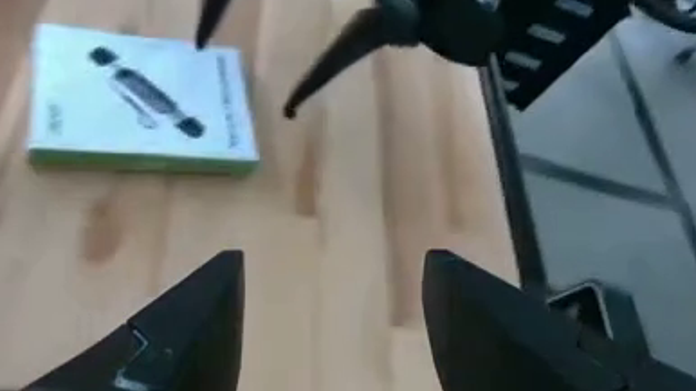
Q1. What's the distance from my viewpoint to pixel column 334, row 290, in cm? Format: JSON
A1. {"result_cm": 32.2}

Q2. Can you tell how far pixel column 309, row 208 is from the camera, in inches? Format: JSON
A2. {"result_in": 13.5}

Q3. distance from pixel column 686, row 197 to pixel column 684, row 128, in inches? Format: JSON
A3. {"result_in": 15.9}

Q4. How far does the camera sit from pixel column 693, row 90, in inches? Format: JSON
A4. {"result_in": 104.0}

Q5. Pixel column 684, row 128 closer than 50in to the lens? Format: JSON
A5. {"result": false}

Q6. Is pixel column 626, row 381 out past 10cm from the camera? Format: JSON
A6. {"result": false}

